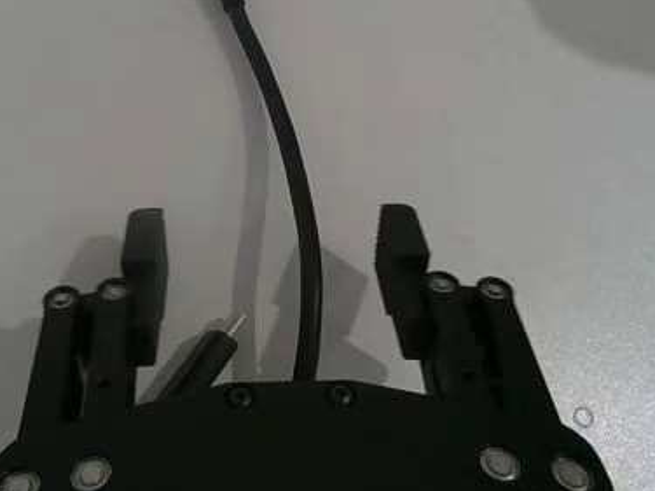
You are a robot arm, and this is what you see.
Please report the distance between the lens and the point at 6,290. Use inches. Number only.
6.3
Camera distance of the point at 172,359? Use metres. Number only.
0.164
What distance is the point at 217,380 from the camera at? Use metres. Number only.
0.164
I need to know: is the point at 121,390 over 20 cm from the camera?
No.
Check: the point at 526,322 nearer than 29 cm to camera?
Yes.
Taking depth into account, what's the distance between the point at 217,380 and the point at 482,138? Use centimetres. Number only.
10.3
